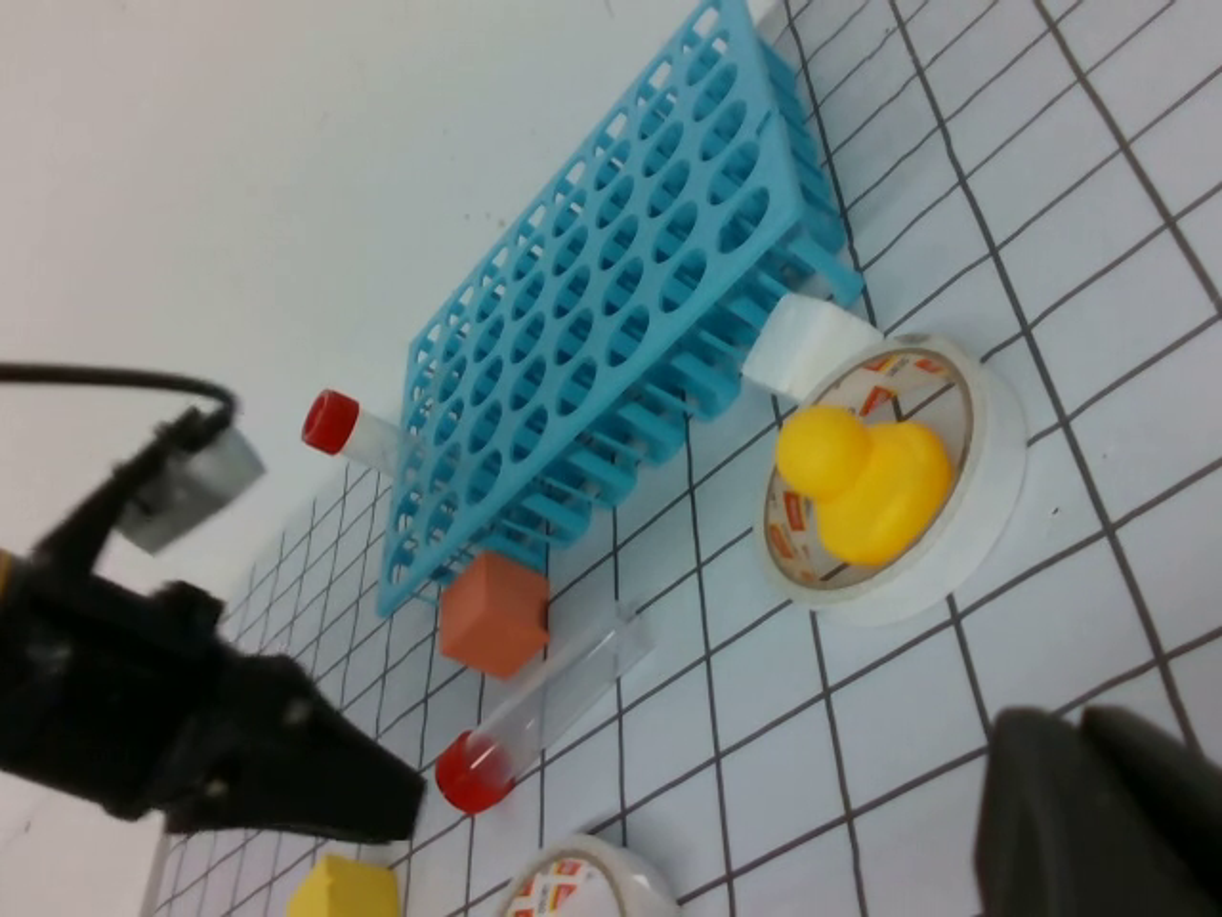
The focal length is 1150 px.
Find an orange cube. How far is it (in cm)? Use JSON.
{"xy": [493, 612], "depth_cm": 46.4}
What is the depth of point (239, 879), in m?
0.628
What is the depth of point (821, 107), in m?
0.493
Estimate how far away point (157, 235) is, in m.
0.699
